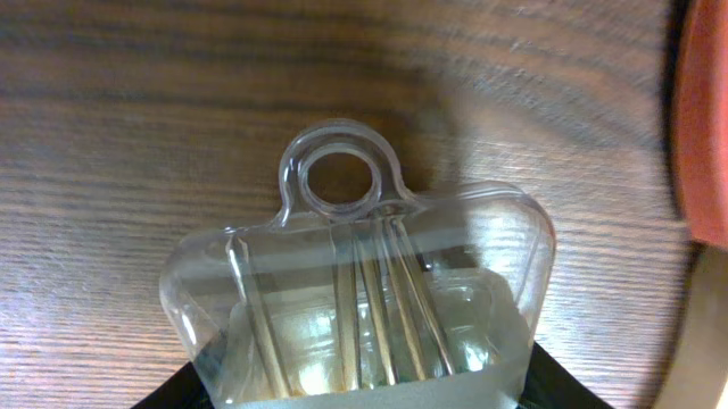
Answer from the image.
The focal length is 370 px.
- Camera distance of the spot at (145, 380)?
- 10.9 centimetres
- Distance of the spot at (142, 305) from camera < 5 centimetres?
- no
- Camera-to-spot at (48, 248) range?
- 9.3 centimetres
- How far into the scene is the spot at (221, 208), counting from the camera?
- 9.1 centimetres
- Who's closer to the camera, the spot at (605, 378) or the spot at (226, 230)?
- the spot at (226, 230)
- For this image, determine the depth of the spot at (312, 177).
- 8.8 centimetres
